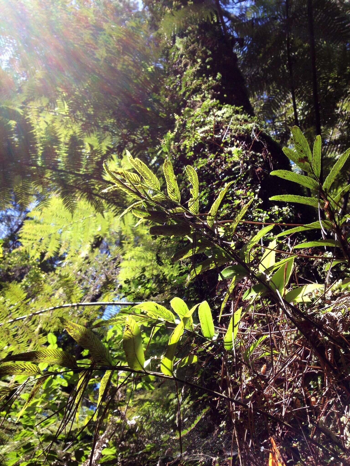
The longest visible dimension of the broad green leaf at (172, 348) is 11.0 cm.
